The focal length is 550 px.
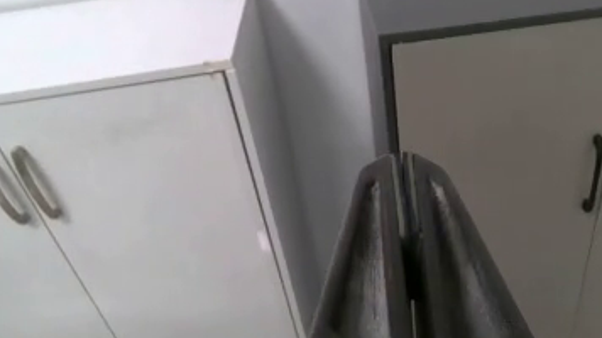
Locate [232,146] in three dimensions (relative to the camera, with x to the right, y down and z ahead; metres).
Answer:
(-0.080, -0.027, 0.689)

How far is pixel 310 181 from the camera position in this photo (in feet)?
3.644

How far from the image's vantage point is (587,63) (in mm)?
640

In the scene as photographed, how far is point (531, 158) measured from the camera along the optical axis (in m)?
0.714

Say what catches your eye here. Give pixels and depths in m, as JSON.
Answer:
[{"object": "white cabinet", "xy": [61, 239], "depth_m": 0.772}]

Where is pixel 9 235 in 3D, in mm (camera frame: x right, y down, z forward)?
(-378, 89, 767)

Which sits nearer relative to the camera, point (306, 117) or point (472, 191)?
point (472, 191)

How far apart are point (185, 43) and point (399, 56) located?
25.4cm

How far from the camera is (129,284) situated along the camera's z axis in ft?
2.710

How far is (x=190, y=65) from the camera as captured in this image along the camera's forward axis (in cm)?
63.1

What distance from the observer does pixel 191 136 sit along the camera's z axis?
68.2 centimetres

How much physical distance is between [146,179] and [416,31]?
0.375 metres

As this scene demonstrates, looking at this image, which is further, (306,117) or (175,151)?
(306,117)

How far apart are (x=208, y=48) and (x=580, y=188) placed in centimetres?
53.2

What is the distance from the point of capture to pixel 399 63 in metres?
0.633

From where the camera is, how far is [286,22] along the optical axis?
0.932 metres

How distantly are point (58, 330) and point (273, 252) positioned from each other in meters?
0.368
